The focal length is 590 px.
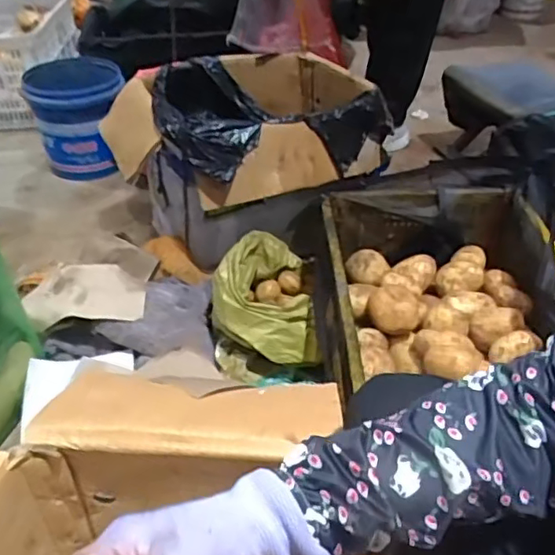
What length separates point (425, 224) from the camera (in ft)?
3.858

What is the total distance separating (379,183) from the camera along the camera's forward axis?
1154mm

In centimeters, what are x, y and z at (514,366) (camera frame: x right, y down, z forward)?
(15.5, 5.8, 38.3)

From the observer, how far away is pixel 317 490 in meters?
0.330

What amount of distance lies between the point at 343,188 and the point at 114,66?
83.0 cm

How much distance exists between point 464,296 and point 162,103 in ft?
2.241

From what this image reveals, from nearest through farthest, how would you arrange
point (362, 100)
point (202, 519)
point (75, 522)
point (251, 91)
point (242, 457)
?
point (202, 519), point (242, 457), point (75, 522), point (362, 100), point (251, 91)

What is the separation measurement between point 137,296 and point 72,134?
0.695 metres

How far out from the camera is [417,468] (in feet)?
1.146

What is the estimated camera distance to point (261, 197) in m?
1.086

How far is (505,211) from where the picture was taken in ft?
3.751

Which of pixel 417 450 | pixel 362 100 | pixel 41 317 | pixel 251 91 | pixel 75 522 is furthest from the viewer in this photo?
pixel 251 91

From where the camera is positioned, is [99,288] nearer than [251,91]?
Yes

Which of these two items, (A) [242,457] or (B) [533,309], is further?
(B) [533,309]

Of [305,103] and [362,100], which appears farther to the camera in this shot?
[305,103]

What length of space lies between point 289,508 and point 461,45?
8.012ft

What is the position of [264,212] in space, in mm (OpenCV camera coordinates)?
(-26, -131, 1185)

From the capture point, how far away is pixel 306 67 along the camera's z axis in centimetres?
136.6

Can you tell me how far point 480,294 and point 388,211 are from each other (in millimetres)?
242

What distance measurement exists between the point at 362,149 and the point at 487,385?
860 millimetres

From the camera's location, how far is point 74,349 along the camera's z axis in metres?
1.039

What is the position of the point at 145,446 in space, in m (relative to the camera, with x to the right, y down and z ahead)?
(-0.115, 0.148, 0.513)

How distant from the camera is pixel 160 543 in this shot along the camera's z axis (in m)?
0.301
